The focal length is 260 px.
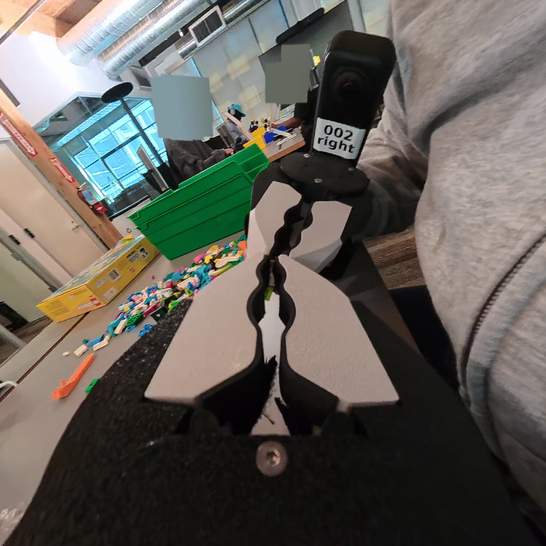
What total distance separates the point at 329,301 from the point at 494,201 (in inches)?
2.87

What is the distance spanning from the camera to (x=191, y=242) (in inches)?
22.95

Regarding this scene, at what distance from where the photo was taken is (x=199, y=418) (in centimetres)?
5.8

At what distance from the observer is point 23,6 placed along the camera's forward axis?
3.39m

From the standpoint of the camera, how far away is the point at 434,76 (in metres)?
0.15

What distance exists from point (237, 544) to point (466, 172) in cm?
15.0

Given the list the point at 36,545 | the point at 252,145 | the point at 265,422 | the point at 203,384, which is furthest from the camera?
the point at 252,145

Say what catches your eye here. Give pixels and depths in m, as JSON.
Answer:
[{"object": "grey table", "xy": [25, 437], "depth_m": 0.287}, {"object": "orange brick separator", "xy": [74, 378], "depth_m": 0.335}, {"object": "grey-sleeved person", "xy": [496, 201], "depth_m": 0.099}, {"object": "yellow set box", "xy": [99, 282], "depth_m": 0.557}]

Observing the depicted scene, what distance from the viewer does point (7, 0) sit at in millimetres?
3171

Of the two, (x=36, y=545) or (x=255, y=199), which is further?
(x=255, y=199)

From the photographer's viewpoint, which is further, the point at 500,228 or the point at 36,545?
the point at 500,228

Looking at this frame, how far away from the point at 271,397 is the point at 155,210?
1.578 feet

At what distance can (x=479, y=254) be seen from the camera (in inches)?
3.91

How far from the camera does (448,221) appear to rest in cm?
12.6

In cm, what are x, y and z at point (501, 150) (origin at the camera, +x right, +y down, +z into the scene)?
(8.9, -4.8, 10.4)

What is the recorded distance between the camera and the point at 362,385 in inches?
2.63

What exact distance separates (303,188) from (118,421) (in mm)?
189

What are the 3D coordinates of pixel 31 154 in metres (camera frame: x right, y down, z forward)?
(-2.740, -1.345, 2.934)
